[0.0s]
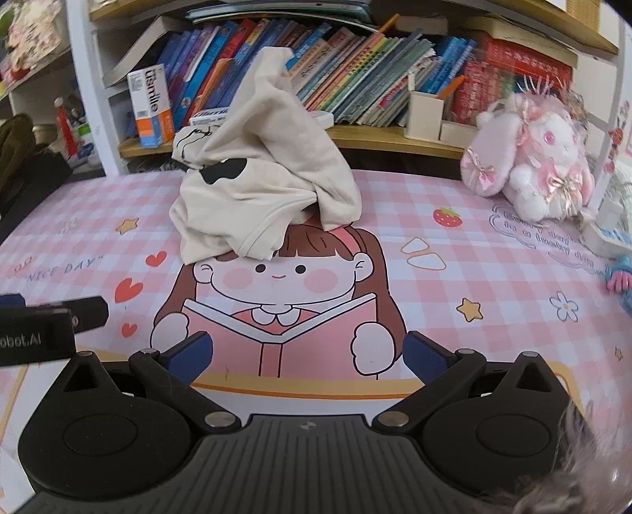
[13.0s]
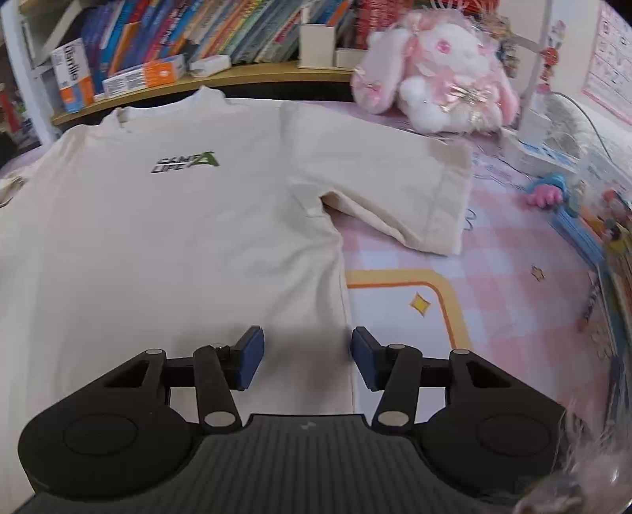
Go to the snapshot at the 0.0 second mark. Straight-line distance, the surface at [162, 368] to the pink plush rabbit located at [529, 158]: 42 centimeters.
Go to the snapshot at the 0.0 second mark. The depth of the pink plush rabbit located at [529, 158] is 28 centimeters.
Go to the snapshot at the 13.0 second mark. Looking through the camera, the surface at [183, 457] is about 4 centimeters away.
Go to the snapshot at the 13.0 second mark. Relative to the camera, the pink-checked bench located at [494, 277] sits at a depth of 19 centimeters.
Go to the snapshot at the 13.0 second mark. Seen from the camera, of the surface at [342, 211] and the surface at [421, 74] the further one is the surface at [421, 74].
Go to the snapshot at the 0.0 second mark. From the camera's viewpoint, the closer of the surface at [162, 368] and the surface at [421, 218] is the surface at [162, 368].
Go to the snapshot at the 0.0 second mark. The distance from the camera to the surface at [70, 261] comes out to 29 centimeters.
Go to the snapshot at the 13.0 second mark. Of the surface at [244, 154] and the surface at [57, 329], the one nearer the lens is the surface at [57, 329].
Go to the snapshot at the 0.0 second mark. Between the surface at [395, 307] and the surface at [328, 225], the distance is 11 centimeters.
